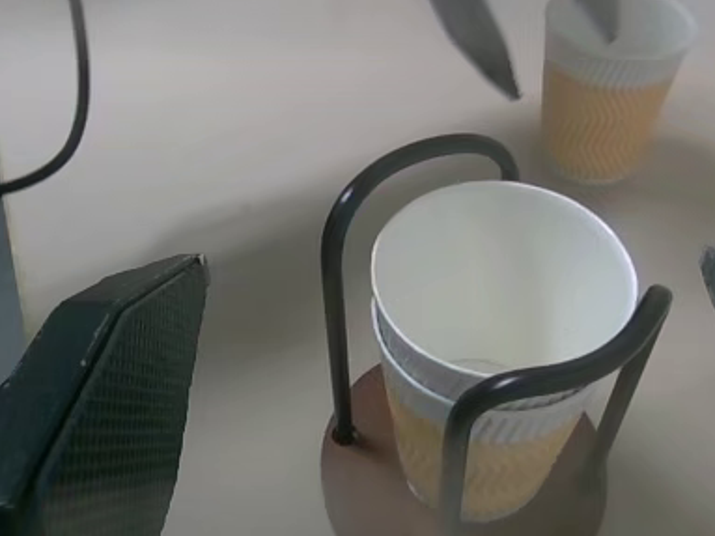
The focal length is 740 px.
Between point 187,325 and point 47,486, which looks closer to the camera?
point 47,486

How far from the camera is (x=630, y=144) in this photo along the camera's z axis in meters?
0.37

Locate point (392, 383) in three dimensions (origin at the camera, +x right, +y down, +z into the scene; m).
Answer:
(0.011, 0.034, 0.223)

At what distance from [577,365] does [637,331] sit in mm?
19

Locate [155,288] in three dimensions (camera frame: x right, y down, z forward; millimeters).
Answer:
(-23, 2, 85)

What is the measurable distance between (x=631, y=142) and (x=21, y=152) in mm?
338

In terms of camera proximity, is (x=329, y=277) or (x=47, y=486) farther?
(x=329, y=277)

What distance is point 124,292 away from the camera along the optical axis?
80mm

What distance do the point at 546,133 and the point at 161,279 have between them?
13.11 inches

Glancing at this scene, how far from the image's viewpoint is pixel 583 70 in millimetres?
336

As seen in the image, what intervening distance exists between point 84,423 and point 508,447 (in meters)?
0.16

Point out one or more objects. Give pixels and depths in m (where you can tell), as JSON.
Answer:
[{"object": "single paper cup", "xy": [609, 84], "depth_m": 0.338}, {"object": "wire cup holder", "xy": [460, 507]}]

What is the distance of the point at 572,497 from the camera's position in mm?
267

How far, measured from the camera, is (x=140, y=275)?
0.294ft

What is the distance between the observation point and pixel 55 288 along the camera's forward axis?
1.162 ft

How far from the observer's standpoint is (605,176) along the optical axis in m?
0.39

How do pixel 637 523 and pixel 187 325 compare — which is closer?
pixel 187 325

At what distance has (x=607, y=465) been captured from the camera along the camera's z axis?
281mm
